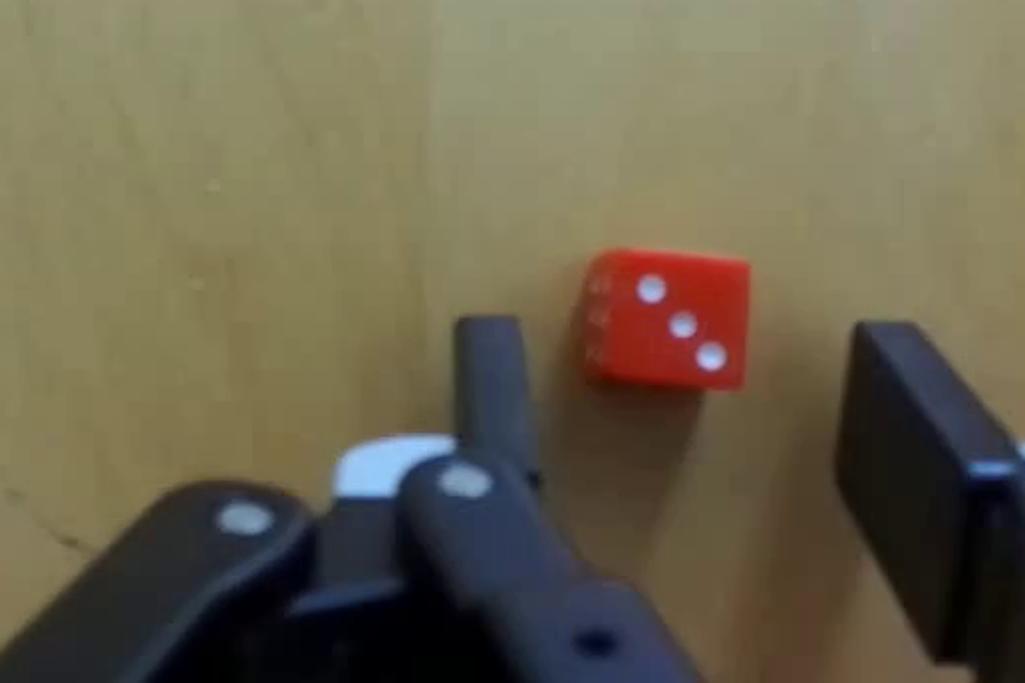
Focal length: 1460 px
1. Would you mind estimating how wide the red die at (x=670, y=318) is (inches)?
Somewhere near 0.7 in.
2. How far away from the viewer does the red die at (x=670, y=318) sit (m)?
About 0.164 m.
